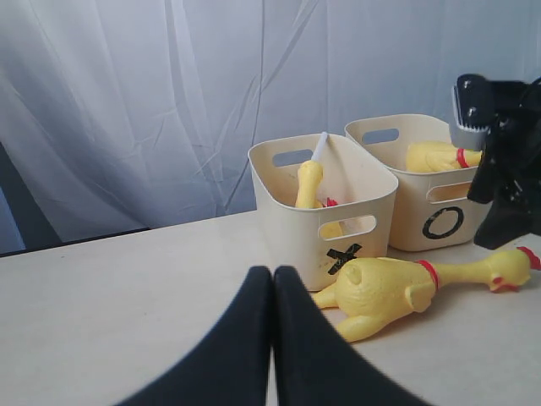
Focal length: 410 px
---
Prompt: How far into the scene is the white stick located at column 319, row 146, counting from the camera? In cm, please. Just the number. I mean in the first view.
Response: 71.7

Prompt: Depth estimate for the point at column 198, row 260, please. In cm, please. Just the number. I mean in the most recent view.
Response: 66.8

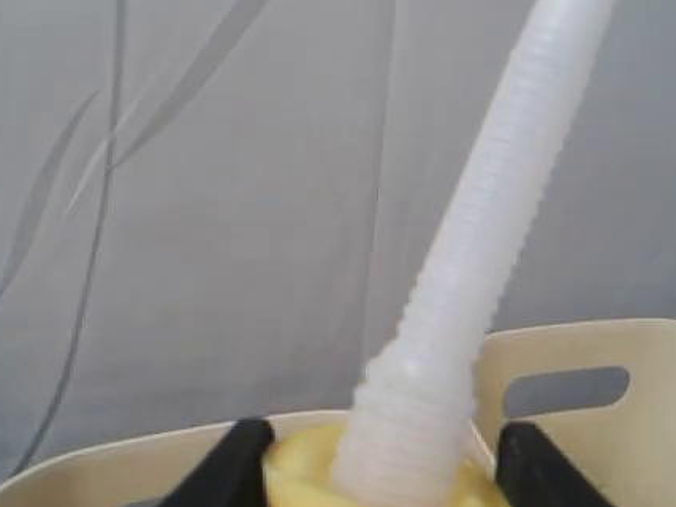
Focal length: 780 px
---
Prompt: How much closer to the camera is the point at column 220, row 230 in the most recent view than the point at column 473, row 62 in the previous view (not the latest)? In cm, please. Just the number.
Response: 49.4

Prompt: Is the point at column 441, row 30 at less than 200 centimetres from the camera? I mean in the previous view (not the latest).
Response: Yes

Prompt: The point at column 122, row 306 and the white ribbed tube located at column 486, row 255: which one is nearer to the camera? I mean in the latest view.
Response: white ribbed tube located at column 486, row 255

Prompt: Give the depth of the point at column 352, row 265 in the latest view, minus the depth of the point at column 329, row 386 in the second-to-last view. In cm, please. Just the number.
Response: 39.8

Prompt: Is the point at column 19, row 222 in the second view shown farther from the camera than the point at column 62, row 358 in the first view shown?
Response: No

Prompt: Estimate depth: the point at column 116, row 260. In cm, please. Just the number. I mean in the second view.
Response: 41.3

